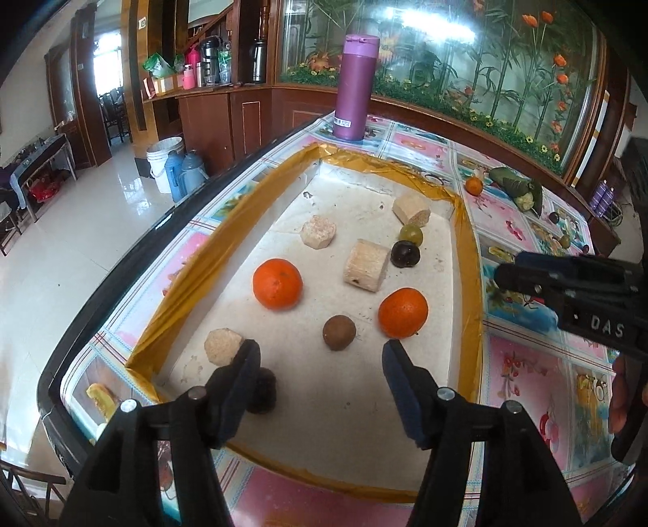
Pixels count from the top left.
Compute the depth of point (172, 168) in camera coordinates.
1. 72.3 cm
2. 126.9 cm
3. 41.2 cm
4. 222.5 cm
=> 2.
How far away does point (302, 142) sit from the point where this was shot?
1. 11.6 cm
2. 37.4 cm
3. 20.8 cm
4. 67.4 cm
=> 2.
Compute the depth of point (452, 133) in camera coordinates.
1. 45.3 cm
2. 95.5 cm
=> 2.
